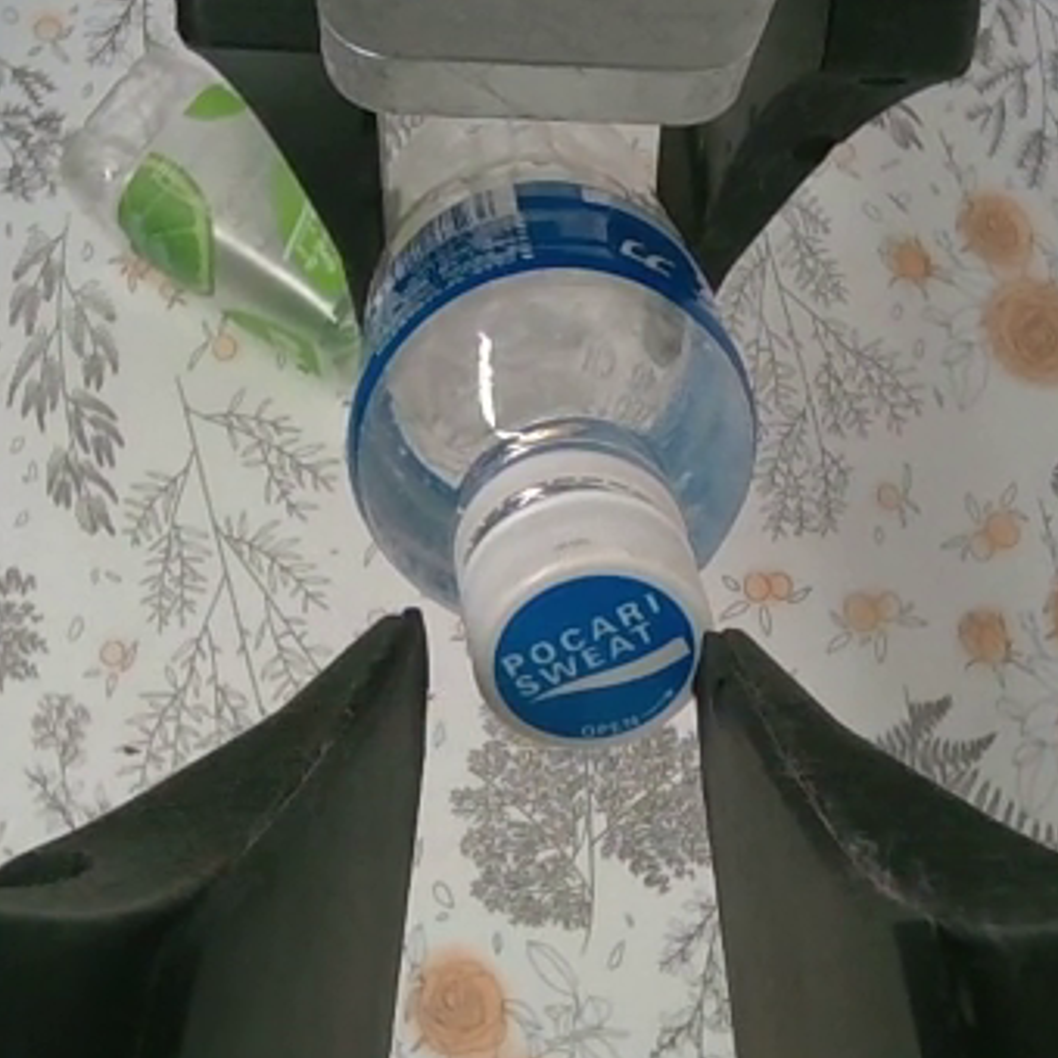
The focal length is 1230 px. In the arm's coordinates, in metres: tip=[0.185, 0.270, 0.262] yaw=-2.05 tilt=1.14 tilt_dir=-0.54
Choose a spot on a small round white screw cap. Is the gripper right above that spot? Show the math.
Small round white screw cap: pixel (586, 642)
Spot straight below the gripper: (561, 653)
Gap right in the image ≈ 0.003 m
Gap up in the image ≈ 0.000 m
Image right, in the arm's axes = (cos(yaw), sin(yaw)) = (cos(-2.05), sin(-2.05)) = (-0.461, -0.887)
Image up, in the arm's axes = (-sin(yaw), cos(yaw)) = (0.887, -0.461)
Move = gap right × image right + gap up × image up = 0.003 × (-0.461, -0.887) + 0.000 × (0.887, -0.461) = (-0.001, -0.003) m
Goal = tip + move = (0.185, 0.270) + (-0.001, -0.003) = (0.184, 0.267) m
Distance to move = √((-0.001)² + (-0.003)²) = 0.003 m
Lined up (within 0.02 m)? 0.003 < 0.02, so yes
